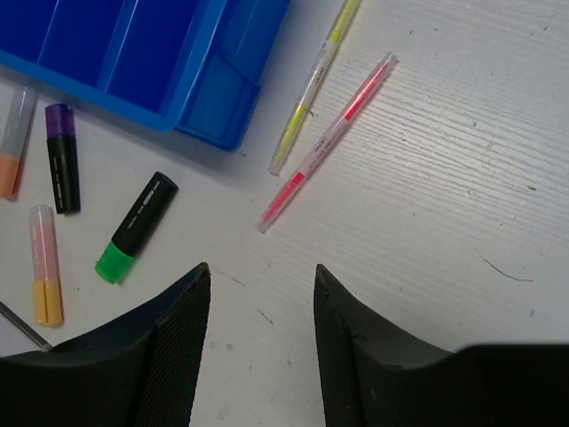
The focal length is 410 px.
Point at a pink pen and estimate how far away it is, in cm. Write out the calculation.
Location: (372, 85)
Edge pixels: (259, 229), (395, 56)
Size in pixels = √((395 − 259)² + (229 − 56)²) = 220 px
Actual size ≈ 15.3 cm
Distance = focal length × actual size ÷ size in pixels = 410 × 15.3 ÷ 220 = 28.5 cm
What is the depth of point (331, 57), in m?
0.290
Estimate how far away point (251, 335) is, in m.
0.311
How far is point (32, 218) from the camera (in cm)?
40.1
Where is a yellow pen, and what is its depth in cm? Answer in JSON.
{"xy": [351, 5], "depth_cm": 28.2}
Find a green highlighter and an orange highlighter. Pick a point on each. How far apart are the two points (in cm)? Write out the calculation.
Green highlighter: pixel (140, 221), depth ≈ 34.1 cm
Orange highlighter: pixel (48, 314), depth ≈ 38.4 cm
Gap in the image plane ≈ 13.5 cm
Depth gap = 38.4 − 34.1 = 4.3 cm
Total distance = √(gap in the image plane² + depth gap²) = √(13.5² + 4.3²) = 14.2 cm
